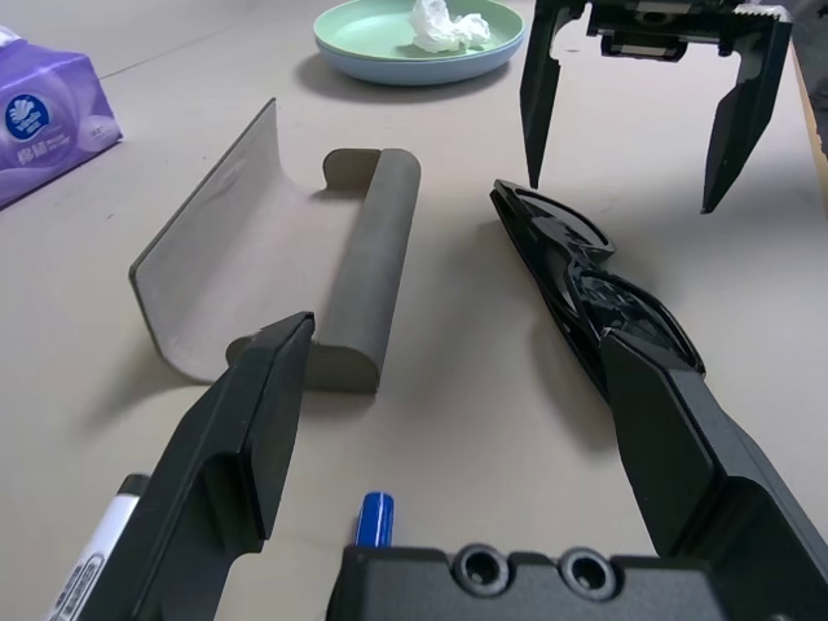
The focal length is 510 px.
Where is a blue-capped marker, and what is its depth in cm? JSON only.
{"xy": [375, 524], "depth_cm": 15.3}
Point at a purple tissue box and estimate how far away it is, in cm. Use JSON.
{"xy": [58, 123], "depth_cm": 32.6}
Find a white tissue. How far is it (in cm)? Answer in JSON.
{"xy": [437, 32], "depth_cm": 45.2}
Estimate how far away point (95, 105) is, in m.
0.348
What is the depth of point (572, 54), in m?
0.484
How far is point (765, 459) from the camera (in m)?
0.078
